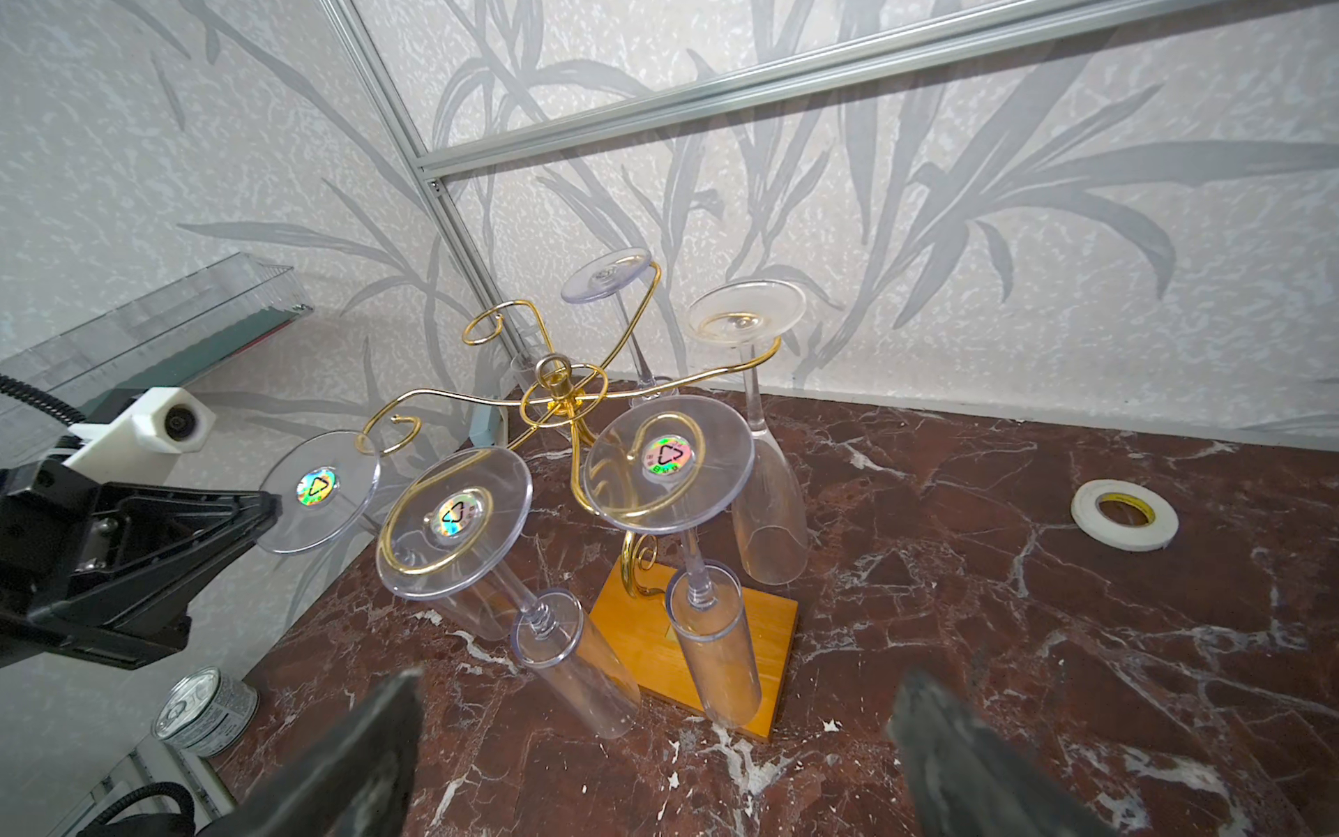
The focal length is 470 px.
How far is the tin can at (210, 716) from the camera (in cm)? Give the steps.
Actual size ~ 9.6 cm
Edge pixels: (169, 693), (240, 733)
Size in the image = sqrt((240 - 169)**2 + (733 - 693)**2) = 81 px
Distance = focal length * actual size / size in the image = 470 * 9.6 / 81 = 55.7 cm
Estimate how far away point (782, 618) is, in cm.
46.2
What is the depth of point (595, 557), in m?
0.604
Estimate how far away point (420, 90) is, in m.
0.722
